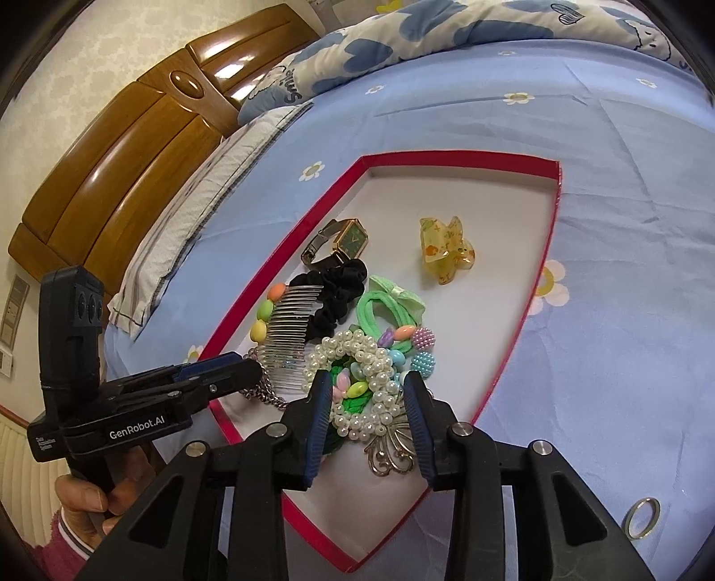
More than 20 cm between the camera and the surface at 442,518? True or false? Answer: false
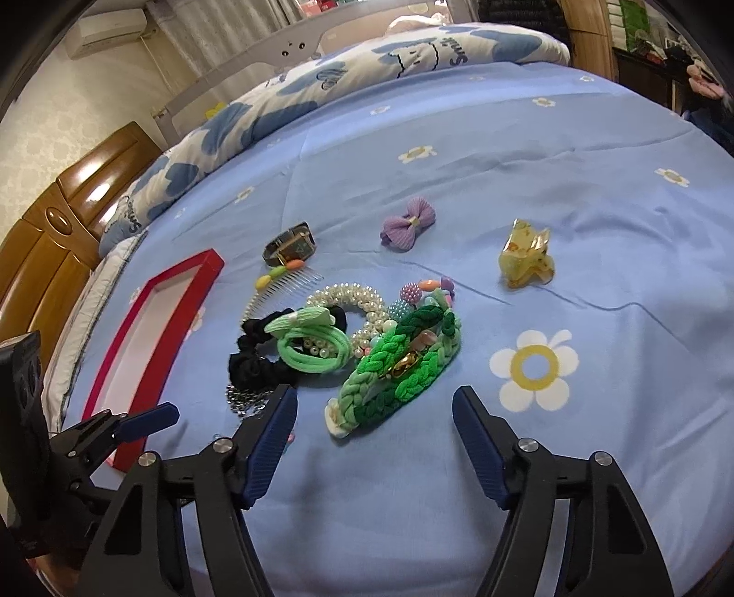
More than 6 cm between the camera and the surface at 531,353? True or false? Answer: true
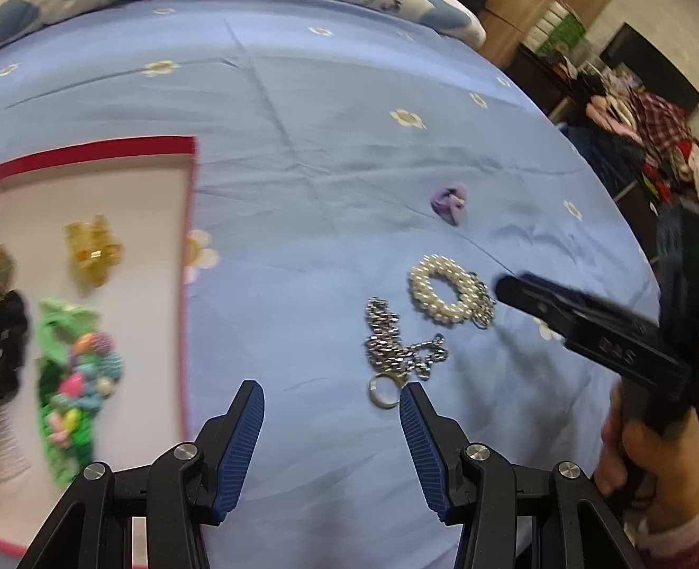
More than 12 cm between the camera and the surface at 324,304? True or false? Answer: true
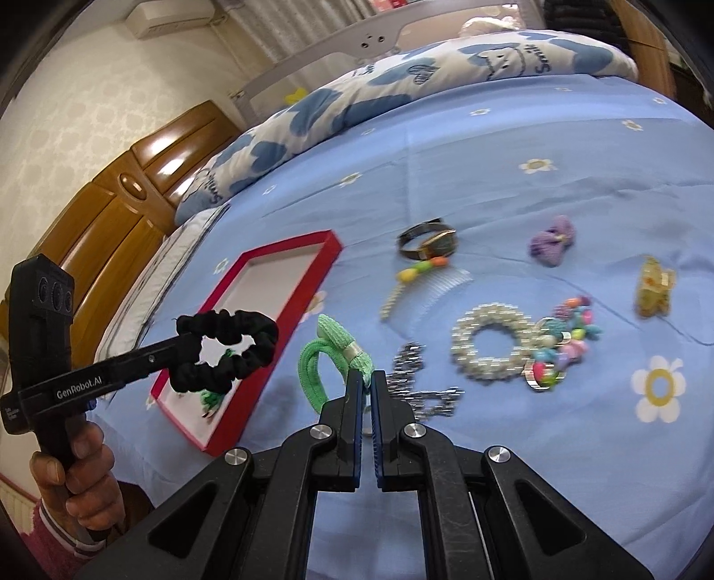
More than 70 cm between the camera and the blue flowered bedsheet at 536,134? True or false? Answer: false
